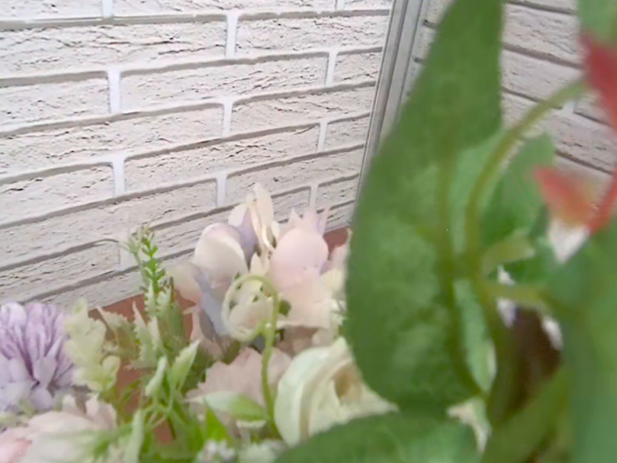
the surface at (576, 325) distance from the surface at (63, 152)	547 millimetres
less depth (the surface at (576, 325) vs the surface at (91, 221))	the surface at (576, 325)
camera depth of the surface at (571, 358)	70 millimetres
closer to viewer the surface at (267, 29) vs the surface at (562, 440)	the surface at (562, 440)
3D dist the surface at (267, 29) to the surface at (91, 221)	302 millimetres
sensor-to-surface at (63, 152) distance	520 millimetres
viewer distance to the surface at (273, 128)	702 millimetres
